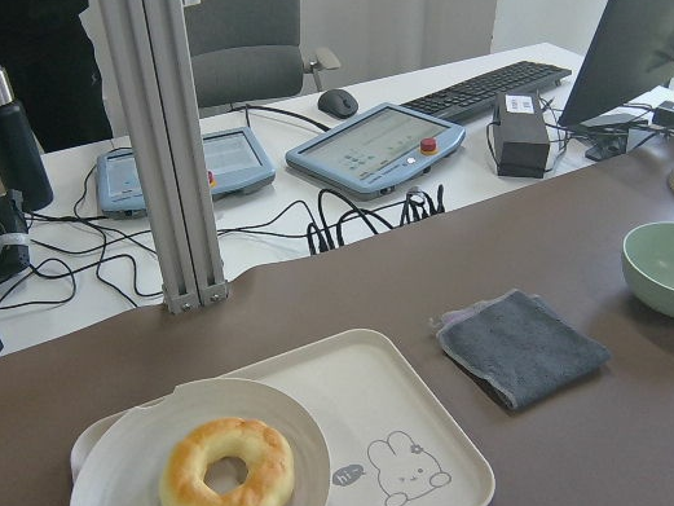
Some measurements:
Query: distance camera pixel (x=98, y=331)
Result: 2.1 ft
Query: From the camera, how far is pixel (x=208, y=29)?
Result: 6.7 ft
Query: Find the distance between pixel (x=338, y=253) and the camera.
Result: 2.4 ft
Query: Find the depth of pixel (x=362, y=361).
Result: 2.0 ft
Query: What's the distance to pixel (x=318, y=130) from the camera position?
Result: 4.2 ft
